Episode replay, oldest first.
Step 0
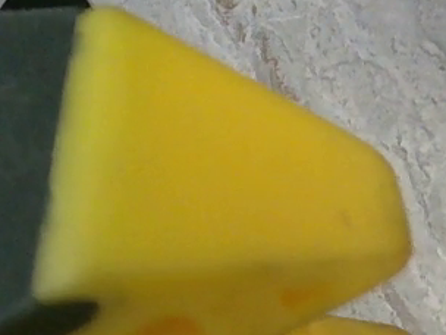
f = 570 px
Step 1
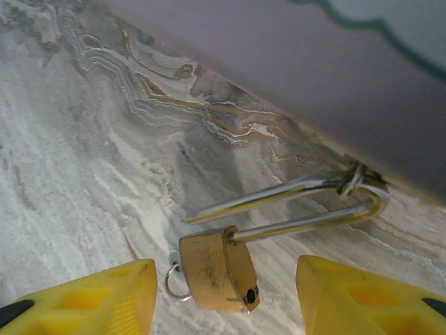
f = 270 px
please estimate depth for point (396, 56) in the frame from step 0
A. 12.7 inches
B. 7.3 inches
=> B.
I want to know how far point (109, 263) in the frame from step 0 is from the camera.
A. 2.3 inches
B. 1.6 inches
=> B.
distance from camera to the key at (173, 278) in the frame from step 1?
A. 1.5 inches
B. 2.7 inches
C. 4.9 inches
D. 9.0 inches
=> C.
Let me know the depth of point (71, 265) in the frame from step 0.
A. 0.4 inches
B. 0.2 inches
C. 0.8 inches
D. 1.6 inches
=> D.
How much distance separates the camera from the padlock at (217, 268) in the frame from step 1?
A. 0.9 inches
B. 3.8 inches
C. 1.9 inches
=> B.
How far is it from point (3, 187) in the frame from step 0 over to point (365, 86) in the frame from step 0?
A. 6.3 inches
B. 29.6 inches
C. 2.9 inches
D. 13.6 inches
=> A.
